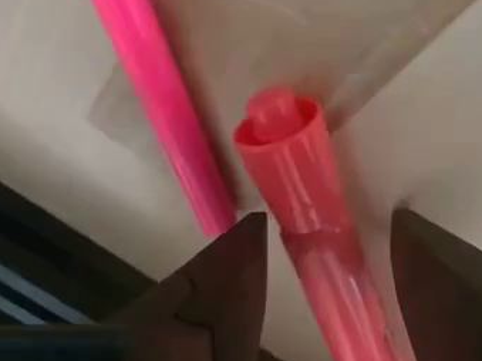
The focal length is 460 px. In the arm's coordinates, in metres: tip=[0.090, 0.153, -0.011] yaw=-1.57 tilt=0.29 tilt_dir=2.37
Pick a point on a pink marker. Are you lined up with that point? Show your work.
Pink marker: at (302, 176)
Where the gripper would land: (334, 229)
Offset right in the image ≈ -0.006 m
Offset up in the image ≈ 0.022 m
Image right, in the arm's axes = (cos(yaw), sin(yaw)) = (cos(-1.57), sin(-1.57)) = (0.001, -1.000)
Image up, in the arm's axes = (-sin(yaw), cos(yaw)) = (1.000, 0.001)
Move = offset right · image right + offset up · image up = -0.006 · (0.001, -1.000) + 0.022 · (1.000, 0.001) = (0.022, 0.006) m
Target = tip + move = (0.090, 0.153) + (0.022, 0.006) = (0.112, 0.159) m
Distance to move = √(0.022² + 0.006²) = 0.023 m
Lined up (within 0.02 m)? 0.023 ≥ 0.02, so no
